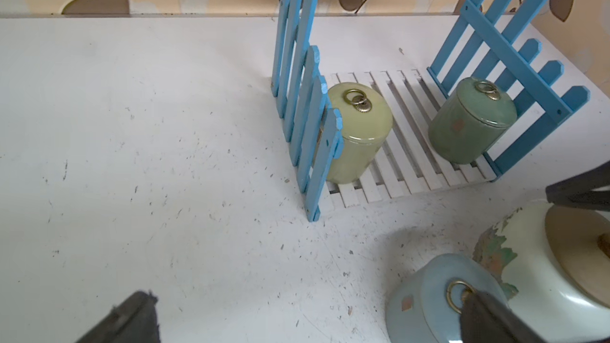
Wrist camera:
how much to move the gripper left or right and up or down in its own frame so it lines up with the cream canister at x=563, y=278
22.5 centimetres right, 15.4 centimetres down
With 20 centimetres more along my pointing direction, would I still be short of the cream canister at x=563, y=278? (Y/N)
N
